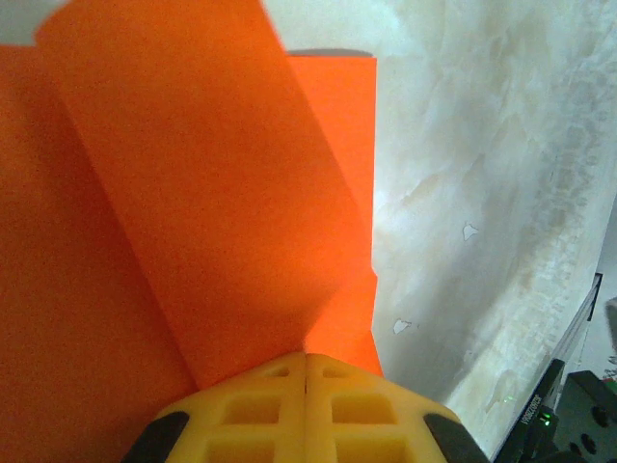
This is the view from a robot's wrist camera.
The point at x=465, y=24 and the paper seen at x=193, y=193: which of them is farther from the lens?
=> The point at x=465, y=24
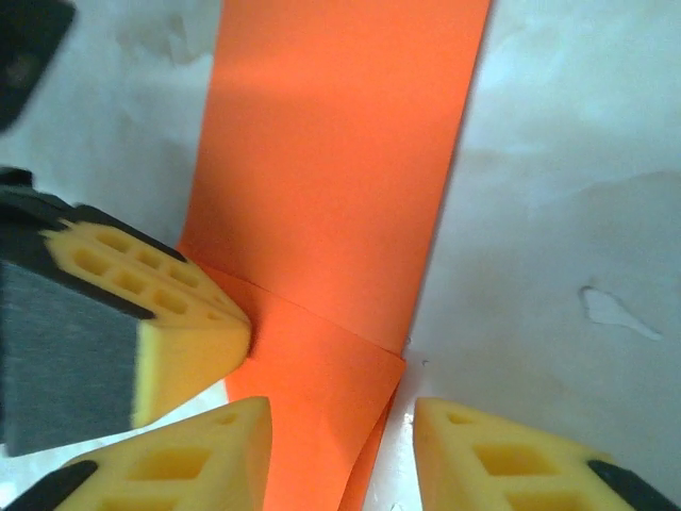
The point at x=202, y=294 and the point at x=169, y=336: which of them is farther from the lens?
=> The point at x=202, y=294
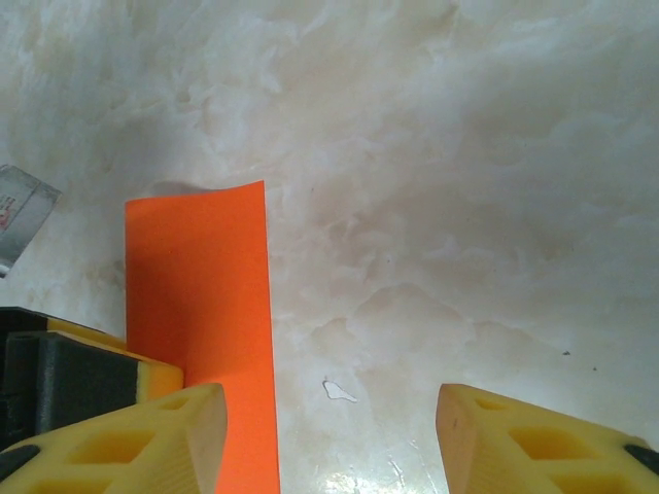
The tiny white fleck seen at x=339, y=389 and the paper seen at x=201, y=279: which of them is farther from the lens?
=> The paper
